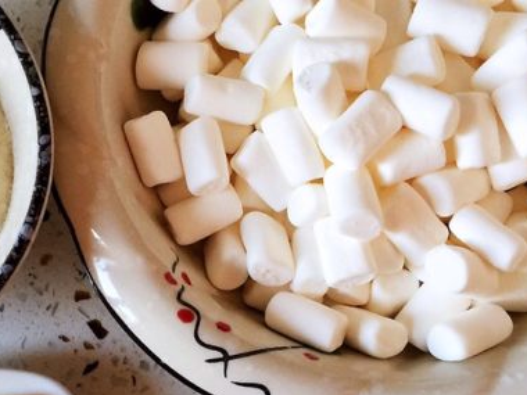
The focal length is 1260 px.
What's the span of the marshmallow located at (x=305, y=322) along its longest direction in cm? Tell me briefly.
Maybe 2.2 centimetres.
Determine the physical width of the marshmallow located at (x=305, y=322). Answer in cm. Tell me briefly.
Around 1.1 centimetres, I'd say.
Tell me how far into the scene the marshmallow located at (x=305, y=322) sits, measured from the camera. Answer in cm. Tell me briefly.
Close to 34.1 centimetres.
